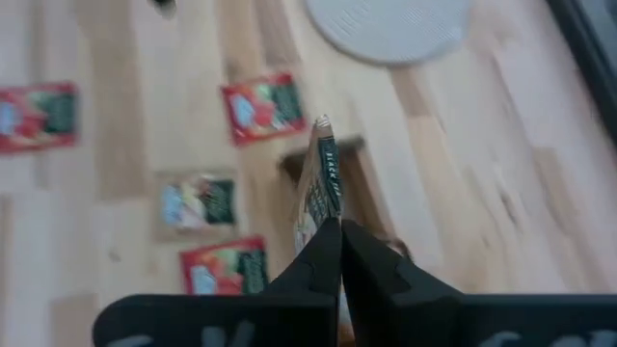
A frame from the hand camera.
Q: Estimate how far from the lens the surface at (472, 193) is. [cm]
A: 31.6 cm
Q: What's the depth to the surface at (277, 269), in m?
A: 0.282 m
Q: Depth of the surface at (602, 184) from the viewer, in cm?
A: 32.8 cm
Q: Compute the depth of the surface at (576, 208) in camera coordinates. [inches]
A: 12.6 in
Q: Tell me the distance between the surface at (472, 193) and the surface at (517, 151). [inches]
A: 2.8 in
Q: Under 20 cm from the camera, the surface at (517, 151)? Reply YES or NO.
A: NO
